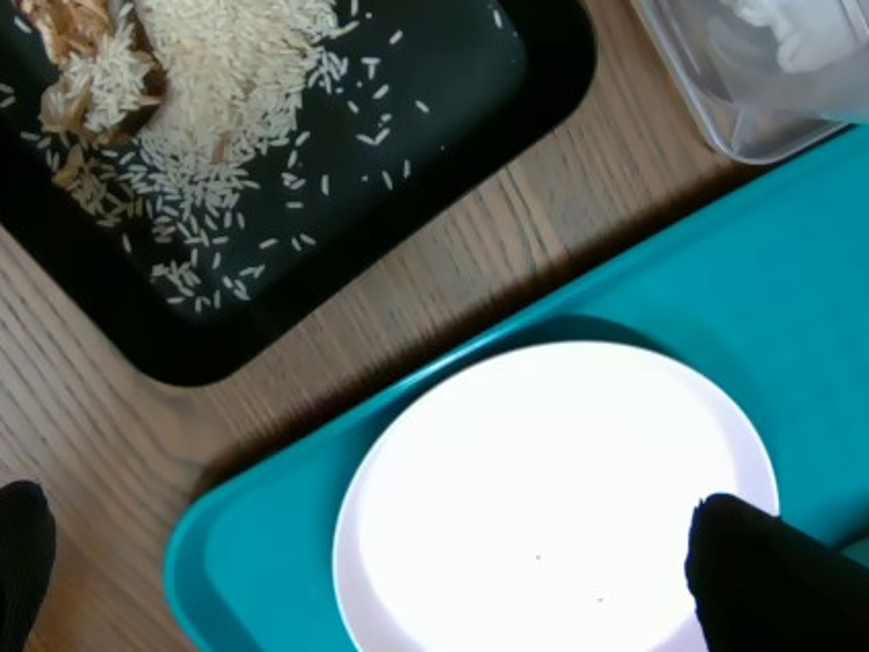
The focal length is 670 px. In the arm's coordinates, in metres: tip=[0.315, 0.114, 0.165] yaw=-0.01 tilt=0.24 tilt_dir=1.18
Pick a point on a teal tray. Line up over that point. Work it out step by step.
Teal tray: at (830, 291)
Spot straight below the gripper: (335, 278)
Offset right in the image ≈ 0.206 m
Offset up in the image ≈ -0.011 m
Image right, in the arm's axes = (cos(yaw), sin(yaw)) = (cos(-0.01), sin(-0.01)) = (1.000, -0.010)
Image up, in the arm's axes = (-sin(yaw), cos(yaw)) = (0.010, 1.000)
Move = offset right × image right + offset up × image up = 0.206 × (1.000, -0.010) + (-0.011) × (0.010, 1.000) = (0.206, -0.013) m
Target = tip + move = (0.315, 0.114) + (0.206, -0.013) = (0.521, 0.101) m
Length of the move = √(0.206² + (-0.013)²) = 0.206 m
Lined up to begin with (within 0.02 m)? 0.206 ≥ 0.02, so no
